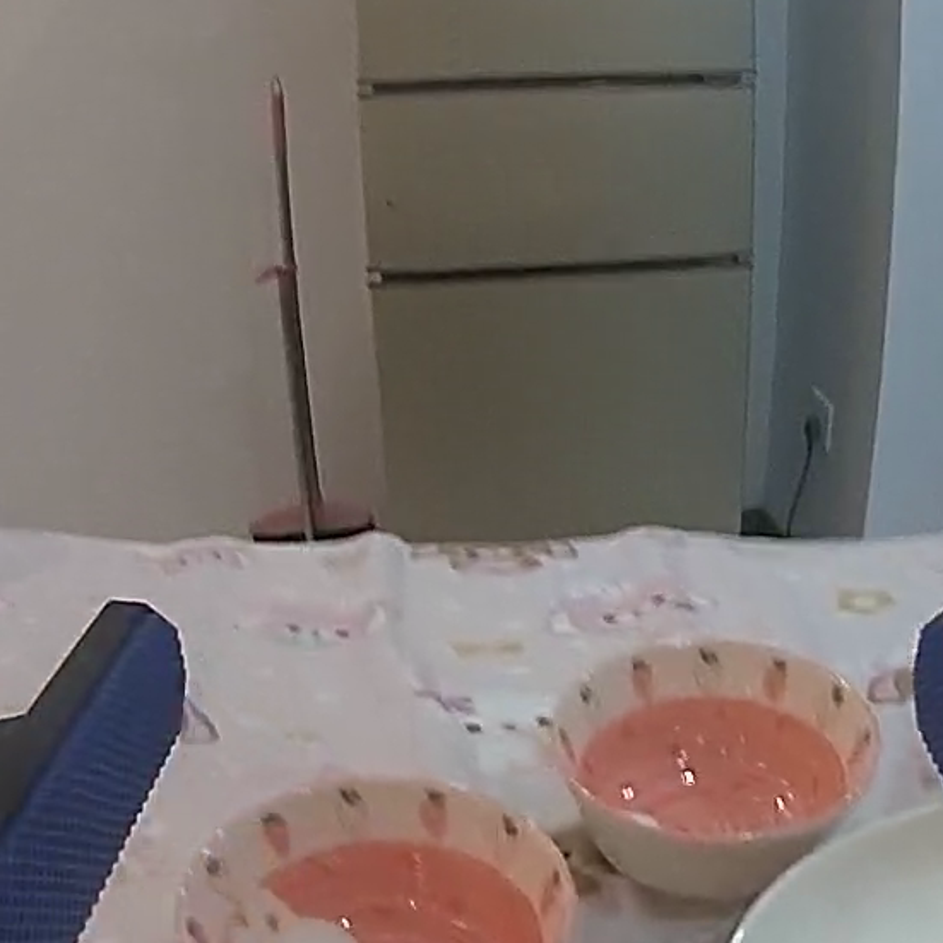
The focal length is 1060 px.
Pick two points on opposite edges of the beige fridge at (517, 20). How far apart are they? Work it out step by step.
Physical size ≈ 50.8 cm
Endpoints: (360, 24), (752, 16)
Apparent size = √((752 − 360)² + (24 − 16)²) = 392 px
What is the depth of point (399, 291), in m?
1.359
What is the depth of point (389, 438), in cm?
141.2
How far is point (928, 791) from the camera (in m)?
0.397
